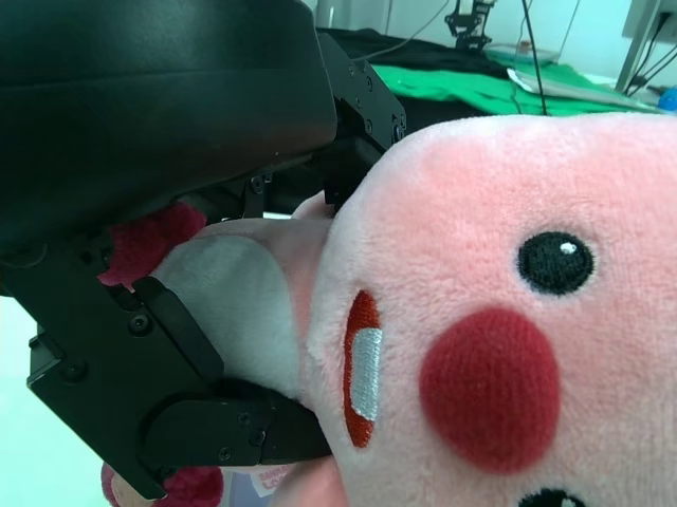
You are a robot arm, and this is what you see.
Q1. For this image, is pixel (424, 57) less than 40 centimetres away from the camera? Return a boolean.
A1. False

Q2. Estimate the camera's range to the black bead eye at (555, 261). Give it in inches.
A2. I'd estimate 2.4 inches.

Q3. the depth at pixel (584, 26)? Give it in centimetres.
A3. Somewhere near 169.4 centimetres.

